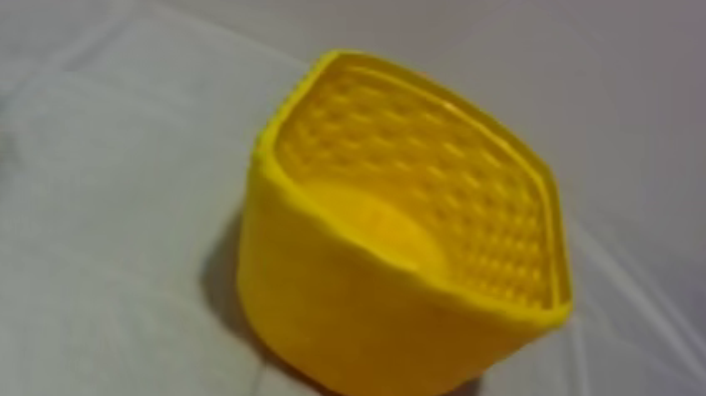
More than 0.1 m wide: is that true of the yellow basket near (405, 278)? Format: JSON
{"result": true}
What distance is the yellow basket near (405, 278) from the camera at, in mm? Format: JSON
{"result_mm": 266}
